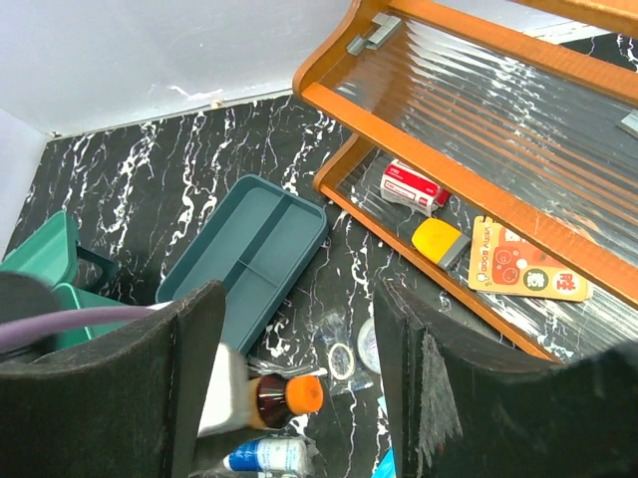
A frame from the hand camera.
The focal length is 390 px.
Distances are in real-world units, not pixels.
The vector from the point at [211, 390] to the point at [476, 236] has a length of 31.8 cm.
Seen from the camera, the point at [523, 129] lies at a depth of 30.4 cm.
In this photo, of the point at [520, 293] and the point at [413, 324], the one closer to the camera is the point at [413, 324].
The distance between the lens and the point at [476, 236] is 41.0 cm.
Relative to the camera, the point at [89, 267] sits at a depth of 61.7 cm.
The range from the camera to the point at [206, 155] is 62.0 cm.
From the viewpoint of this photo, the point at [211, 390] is 19.2 cm away.
